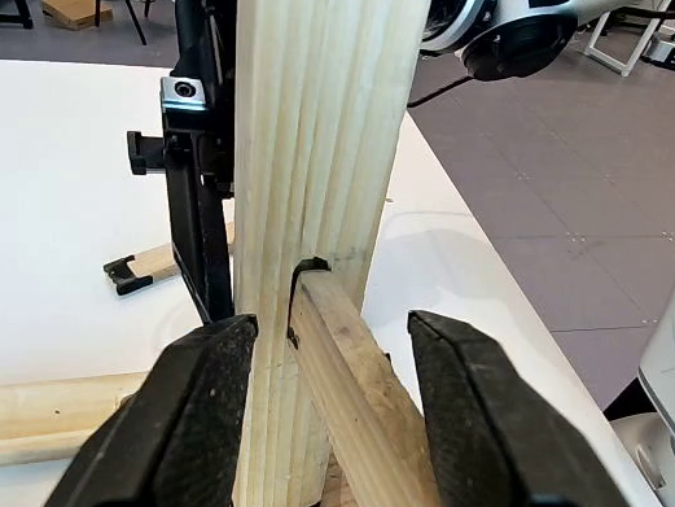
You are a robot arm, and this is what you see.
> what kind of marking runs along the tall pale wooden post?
lengthwise wood grain stripes
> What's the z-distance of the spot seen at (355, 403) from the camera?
3 inches
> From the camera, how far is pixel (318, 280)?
4 inches
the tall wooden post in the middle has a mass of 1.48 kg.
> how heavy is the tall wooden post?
the tall wooden post has a mass of 1.48 kg.
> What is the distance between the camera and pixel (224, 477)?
3 inches
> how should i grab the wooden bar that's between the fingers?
squeeze it firmly from both sides
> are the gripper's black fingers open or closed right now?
the gripper's fingers are open, with a gap between them.
